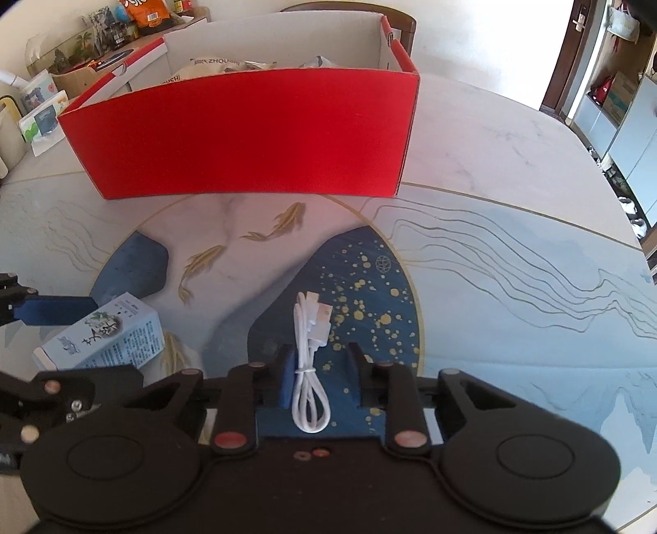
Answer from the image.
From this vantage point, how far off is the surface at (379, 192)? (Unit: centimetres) 22.8
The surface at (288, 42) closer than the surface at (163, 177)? Nope
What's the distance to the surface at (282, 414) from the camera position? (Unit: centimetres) 14.7
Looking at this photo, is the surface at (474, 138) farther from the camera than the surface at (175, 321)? Yep
